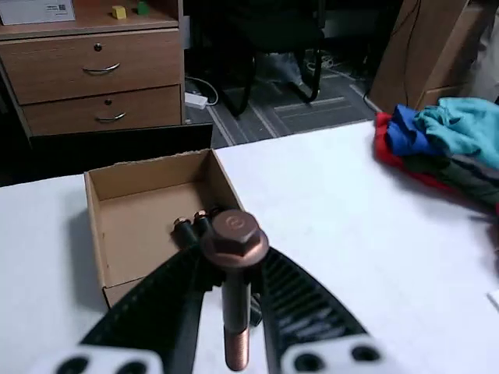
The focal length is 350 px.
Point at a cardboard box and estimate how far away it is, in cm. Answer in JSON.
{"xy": [136, 199], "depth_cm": 43.5}
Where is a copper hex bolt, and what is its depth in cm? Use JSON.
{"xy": [236, 245], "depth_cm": 11.3}
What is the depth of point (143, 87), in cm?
117.3
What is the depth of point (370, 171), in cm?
51.9
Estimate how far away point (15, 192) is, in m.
0.427
